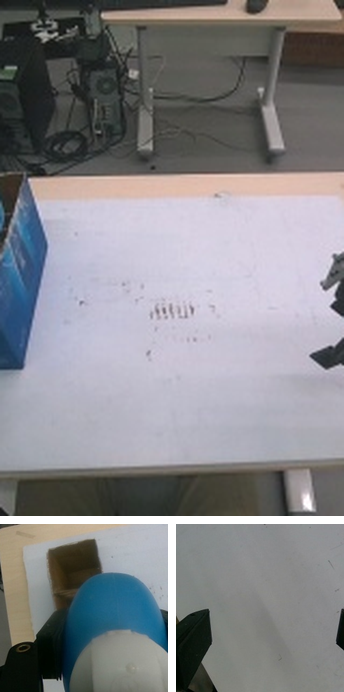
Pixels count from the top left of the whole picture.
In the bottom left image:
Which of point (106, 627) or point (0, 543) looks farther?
point (0, 543)

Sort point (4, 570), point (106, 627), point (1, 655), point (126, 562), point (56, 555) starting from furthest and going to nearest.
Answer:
point (1, 655)
point (4, 570)
point (126, 562)
point (56, 555)
point (106, 627)

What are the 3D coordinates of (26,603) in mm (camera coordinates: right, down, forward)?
(-184, -15, 504)

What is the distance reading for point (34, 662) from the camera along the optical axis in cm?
6.3

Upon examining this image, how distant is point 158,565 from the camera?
0.441 meters

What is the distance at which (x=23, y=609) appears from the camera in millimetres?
505

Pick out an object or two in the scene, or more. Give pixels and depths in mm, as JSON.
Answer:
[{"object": "bottle", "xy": [112, 615], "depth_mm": 74}]

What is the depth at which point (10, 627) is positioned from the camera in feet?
1.674

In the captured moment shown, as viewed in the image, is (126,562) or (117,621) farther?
(126,562)

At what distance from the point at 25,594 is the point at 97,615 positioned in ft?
1.558

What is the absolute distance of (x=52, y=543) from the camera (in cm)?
50.0

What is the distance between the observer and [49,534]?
511mm

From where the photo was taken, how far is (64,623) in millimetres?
89

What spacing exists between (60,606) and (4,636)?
1.065 meters

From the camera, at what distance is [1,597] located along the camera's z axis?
1.232 metres

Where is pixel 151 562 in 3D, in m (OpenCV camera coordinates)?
(0.205, -0.137, 0.445)

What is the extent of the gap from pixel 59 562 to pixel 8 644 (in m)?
1.042

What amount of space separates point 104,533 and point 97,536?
26mm
